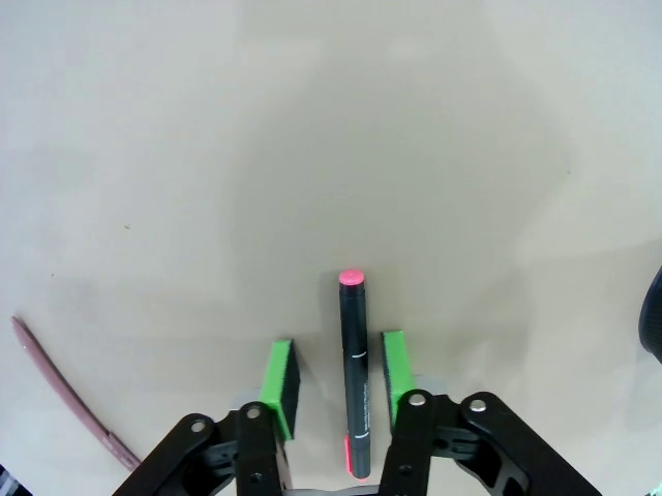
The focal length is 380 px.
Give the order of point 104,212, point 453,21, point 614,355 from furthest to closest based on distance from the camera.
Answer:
point 614,355
point 104,212
point 453,21

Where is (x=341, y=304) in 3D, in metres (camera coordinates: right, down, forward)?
(0.003, 0.018, 0.140)

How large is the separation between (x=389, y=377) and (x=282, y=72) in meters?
0.107

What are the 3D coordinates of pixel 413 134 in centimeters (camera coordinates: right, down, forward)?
(2.6, -4.0, 11.8)

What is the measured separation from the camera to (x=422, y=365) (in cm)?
16.1

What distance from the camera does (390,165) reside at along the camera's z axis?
0.404 feet

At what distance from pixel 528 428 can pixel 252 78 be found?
13.5cm

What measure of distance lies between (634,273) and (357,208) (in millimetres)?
137

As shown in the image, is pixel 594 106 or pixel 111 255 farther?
pixel 111 255

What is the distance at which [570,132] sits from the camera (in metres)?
0.114

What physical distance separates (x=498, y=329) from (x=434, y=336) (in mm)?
29

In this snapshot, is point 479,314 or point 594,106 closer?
point 594,106

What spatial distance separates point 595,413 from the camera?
181 millimetres

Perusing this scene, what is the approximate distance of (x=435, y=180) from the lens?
125 millimetres

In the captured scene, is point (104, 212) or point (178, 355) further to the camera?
point (178, 355)

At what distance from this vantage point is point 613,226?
12.8cm

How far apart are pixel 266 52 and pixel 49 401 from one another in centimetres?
25.8

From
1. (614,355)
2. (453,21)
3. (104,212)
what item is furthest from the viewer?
(614,355)

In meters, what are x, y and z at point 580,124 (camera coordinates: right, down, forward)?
(0.091, -0.048, 0.112)

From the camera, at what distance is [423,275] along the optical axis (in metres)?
0.141

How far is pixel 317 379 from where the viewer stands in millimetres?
166

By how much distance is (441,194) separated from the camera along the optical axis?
0.127 meters

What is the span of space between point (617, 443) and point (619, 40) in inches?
10.63
